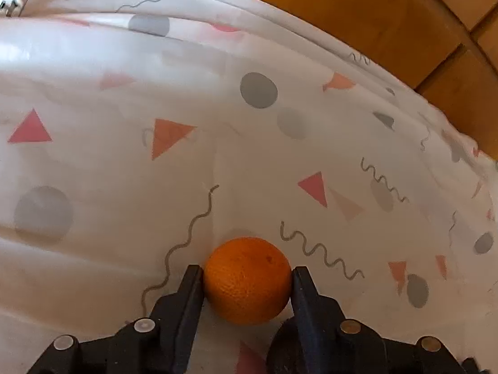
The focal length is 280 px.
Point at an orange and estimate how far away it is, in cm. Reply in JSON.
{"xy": [246, 280], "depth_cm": 10.3}
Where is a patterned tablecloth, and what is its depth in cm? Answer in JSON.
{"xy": [77, 167], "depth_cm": 12.1}
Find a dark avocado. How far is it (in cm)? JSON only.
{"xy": [290, 364], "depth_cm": 10.5}
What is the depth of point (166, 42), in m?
0.167
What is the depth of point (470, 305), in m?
0.214
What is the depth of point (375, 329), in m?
0.153
